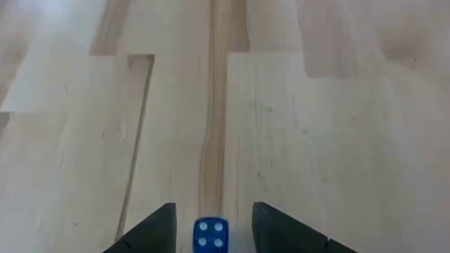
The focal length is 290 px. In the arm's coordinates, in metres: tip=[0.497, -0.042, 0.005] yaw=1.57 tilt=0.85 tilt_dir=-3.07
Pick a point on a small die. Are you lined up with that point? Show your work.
Small die: pixel (211, 237)
Where the gripper would land if lowered straight down: (217, 221)
Offset right in the picture ≈ -0.002 m
Offset up in the picture ≈ -0.007 m
Picture right, in the arm's axes = (cos(yaw), sin(yaw)) = (cos(1.57), sin(1.57)) = (0.001, 1.000)
Picture up, in the arm's axes = (-sin(yaw), cos(yaw)) = (-1.000, 0.001)
Move = offset right × picture right + offset up × picture up = -0.002 × (0.001, 1.000) + (-0.007) × (-1.000, 0.001) = (0.007, -0.002) m
New position = tip + move = (0.497, -0.042) + (0.007, -0.002) = (0.504, -0.044) m
Distance to move = √(0.007² + (-0.002)²) = 0.007 m
Lined up (within 0.02 m)? 0.007 < 0.02, so yes
